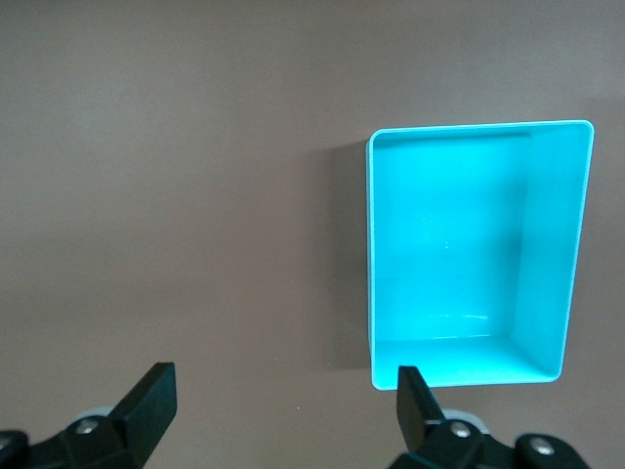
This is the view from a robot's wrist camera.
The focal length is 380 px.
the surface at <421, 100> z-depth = 49 cm
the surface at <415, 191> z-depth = 52 cm
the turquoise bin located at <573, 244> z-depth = 43 cm
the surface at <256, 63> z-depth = 48 cm
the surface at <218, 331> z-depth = 57 cm
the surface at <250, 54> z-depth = 47 cm
